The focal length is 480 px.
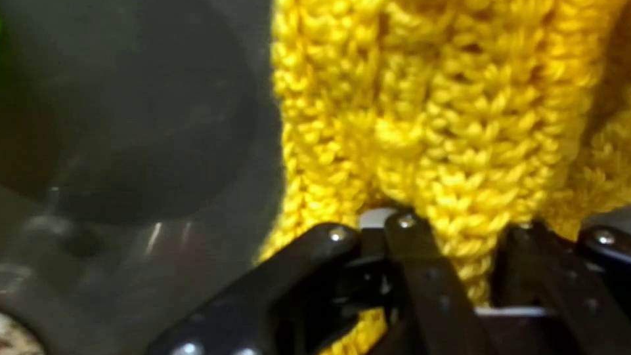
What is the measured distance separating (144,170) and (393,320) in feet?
0.351

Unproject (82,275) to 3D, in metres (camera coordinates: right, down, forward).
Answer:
(-0.088, 0.037, 0.192)

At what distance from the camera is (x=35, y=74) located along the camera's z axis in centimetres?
16.0

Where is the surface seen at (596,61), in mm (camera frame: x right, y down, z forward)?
(66, -27, 108)

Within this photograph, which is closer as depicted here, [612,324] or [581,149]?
[612,324]

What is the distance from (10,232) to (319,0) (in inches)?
5.70

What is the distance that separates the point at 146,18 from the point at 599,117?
135 millimetres

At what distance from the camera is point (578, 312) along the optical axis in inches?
3.34

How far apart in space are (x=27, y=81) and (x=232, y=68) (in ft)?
0.211

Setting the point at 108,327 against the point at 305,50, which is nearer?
the point at 305,50

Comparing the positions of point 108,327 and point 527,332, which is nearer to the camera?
point 527,332

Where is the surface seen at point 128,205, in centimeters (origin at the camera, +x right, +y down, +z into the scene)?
(-6.7, 1.0, 18.0)

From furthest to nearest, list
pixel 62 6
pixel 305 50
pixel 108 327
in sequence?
pixel 108 327
pixel 62 6
pixel 305 50

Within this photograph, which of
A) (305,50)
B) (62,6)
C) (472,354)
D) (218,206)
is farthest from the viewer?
(218,206)

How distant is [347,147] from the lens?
0.427 ft

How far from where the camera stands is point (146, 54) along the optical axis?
0.158 meters

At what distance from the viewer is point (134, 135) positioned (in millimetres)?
169

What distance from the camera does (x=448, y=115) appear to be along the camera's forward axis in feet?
0.369

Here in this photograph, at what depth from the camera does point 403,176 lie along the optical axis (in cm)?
12.4

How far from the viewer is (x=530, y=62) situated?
106 millimetres

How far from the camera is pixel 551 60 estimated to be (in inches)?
4.18

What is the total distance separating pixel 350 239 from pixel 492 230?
0.037 meters
